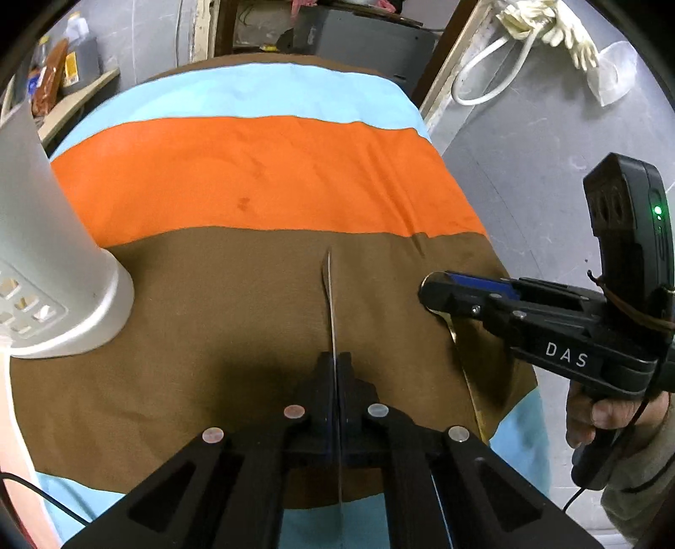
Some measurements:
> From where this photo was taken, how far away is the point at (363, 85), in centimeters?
Around 28.0cm.
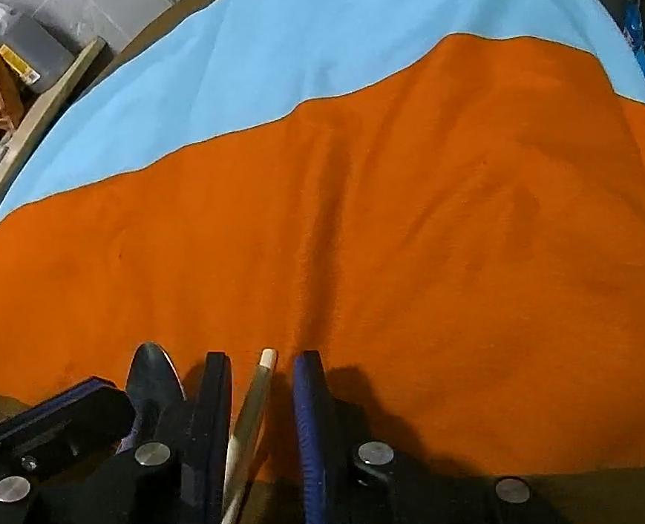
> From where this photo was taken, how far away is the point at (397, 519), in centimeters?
Around 6.4cm.
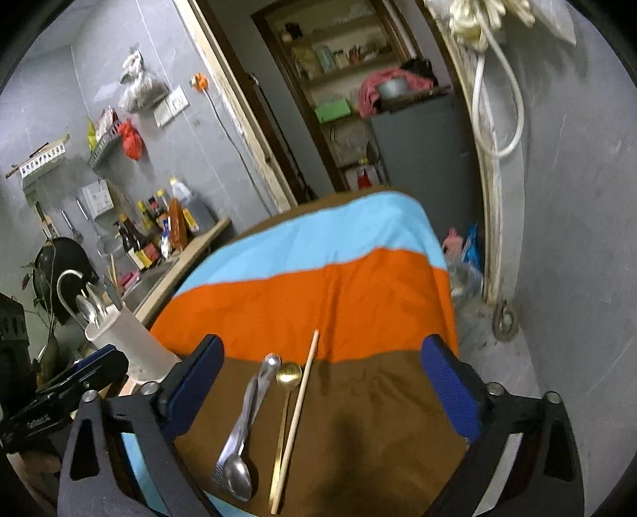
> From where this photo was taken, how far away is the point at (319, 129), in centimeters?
Around 172.2cm.
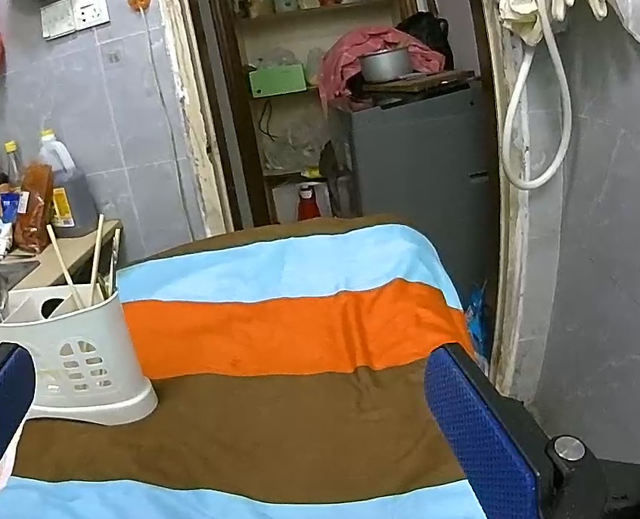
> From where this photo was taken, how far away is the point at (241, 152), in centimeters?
Around 221.9cm.
